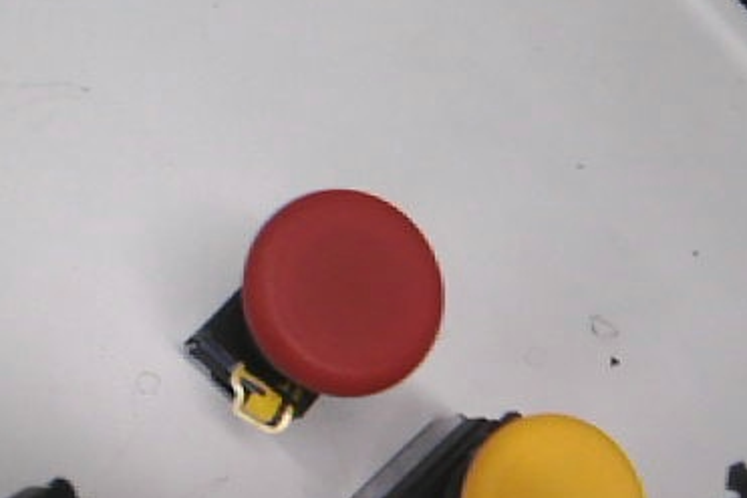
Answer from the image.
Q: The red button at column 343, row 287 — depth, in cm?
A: About 18.0 cm
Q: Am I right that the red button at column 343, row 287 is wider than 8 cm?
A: No
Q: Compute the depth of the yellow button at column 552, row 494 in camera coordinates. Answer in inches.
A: About 7.3 in
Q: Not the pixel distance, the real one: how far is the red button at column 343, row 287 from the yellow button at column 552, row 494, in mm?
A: About 56 mm
